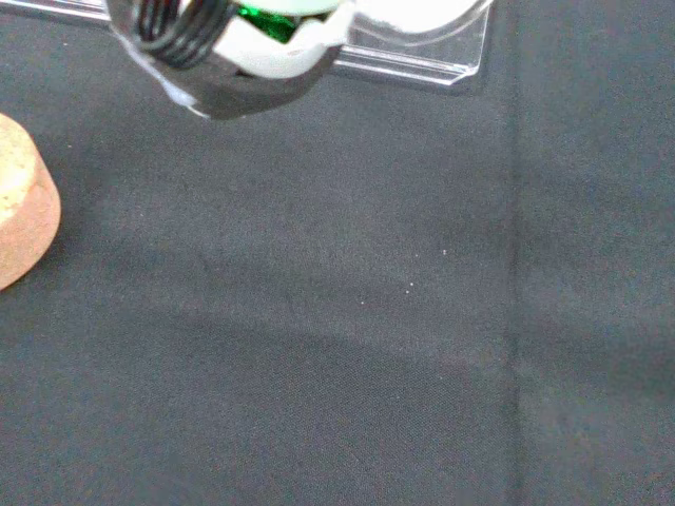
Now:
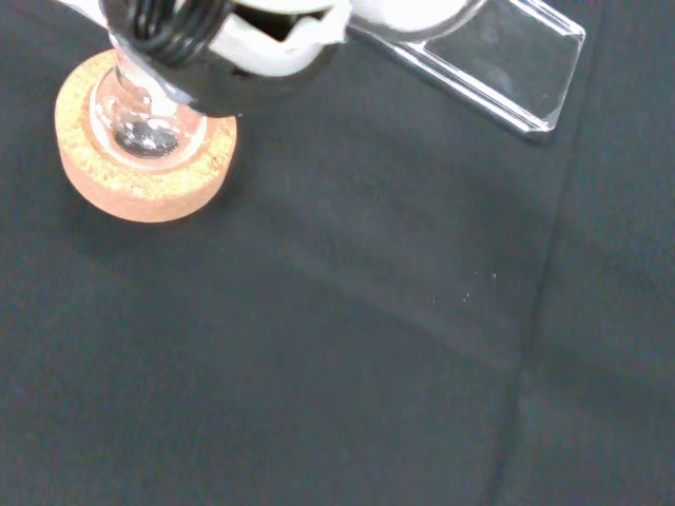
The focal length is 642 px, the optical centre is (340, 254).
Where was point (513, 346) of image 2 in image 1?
[490, 333]
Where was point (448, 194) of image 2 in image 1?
[359, 174]
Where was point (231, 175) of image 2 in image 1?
[66, 223]
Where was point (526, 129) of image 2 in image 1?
[449, 81]
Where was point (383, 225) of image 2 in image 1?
[276, 230]
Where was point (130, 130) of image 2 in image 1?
out of view
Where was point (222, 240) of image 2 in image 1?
[56, 300]
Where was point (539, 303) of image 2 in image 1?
[515, 270]
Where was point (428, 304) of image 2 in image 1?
[356, 308]
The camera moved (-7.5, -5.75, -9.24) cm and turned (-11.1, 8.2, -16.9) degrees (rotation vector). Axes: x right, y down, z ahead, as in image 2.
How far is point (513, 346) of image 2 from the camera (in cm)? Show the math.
Match in image 1: (490, 333)
Lens distortion: small
Corrected for the turn = (490, 333) rotated by (11.1, -8.2, 16.9) degrees = (385, 235)
Parallax in x = 385 − 513 = -128 px
Pixels from centre = 385 − 340 = 45 px
Depth = (focal length × move right − pixels from centre × move ahead) / parallax = (642 × (-7.5) − 45 × (-9.24)) / (-128) = (-4815 − (-415.8)) / (-128) = -4399.2 / (-128) = 34.4 cm
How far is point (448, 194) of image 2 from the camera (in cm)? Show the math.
Match in image 1: (359, 174)
Lens distortion: small
Corrected for the turn = (359, 174) rotated by (11.1, -8.2, 16.9) degrees = (309, 40)
Parallax in y = 40 − 194 = -154 px
Pixels from centre = 40 − 254 = -214 px
Depth = (focal length × move down − pixels from centre × move ahead) / parallax = (642 × (-5.75) − (-214) × (-9.24)) / (-154) = (-3691.5 − 1977.36) / (-154) = -5668.86 / (-154) = 36.8 cm
